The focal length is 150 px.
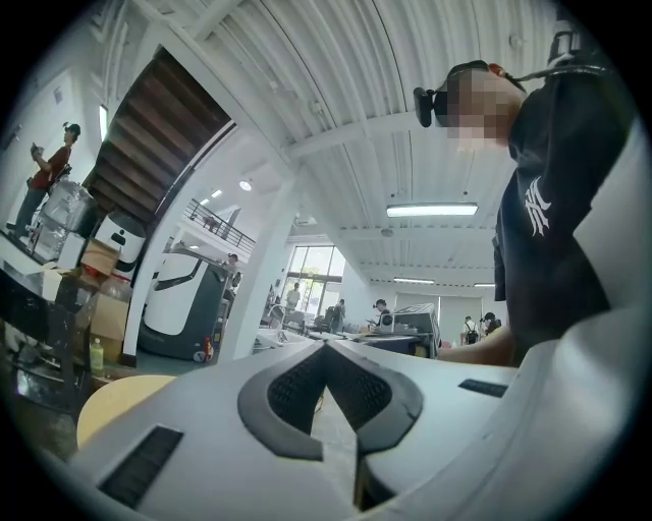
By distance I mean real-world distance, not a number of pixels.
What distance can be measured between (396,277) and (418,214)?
3.033 m

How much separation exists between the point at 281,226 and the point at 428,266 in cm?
400.4

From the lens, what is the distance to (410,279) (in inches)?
165.42

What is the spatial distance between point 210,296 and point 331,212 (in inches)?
87.94

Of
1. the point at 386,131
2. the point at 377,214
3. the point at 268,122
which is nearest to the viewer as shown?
the point at 386,131

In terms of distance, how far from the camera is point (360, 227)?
2986 mm

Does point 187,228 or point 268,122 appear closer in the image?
point 268,122

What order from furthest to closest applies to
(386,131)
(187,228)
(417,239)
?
(187,228) → (417,239) → (386,131)

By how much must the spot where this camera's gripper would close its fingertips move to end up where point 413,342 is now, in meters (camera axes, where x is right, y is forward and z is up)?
(0.110, 0.070, -0.059)

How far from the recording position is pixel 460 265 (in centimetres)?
331.8

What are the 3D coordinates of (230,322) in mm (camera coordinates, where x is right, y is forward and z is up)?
(-906, 1268, -587)

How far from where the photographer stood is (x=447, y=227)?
2.282 meters

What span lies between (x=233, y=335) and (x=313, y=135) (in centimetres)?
220.9

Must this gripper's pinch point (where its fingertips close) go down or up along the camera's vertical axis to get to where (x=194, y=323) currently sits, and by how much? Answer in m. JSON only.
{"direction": "down", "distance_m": 0.549}

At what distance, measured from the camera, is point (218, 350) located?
5.006 feet

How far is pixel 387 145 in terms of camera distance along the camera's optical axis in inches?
53.93

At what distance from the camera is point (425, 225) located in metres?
2.408

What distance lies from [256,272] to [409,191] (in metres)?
2.144

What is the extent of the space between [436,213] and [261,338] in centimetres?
246.5

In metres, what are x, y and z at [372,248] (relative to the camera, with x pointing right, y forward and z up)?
(1.137, 3.727, 0.285)

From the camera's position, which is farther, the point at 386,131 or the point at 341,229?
the point at 341,229

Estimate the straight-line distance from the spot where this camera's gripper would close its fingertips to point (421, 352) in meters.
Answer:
0.163

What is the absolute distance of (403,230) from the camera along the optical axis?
264.6 cm

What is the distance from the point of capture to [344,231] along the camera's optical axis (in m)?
3.153

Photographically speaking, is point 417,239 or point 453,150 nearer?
point 453,150

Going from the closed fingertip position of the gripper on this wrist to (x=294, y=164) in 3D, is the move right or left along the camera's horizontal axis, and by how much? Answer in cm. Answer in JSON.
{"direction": "left", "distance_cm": 40.7}

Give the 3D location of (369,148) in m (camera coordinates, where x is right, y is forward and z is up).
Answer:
(0.444, 1.363, 1.168)
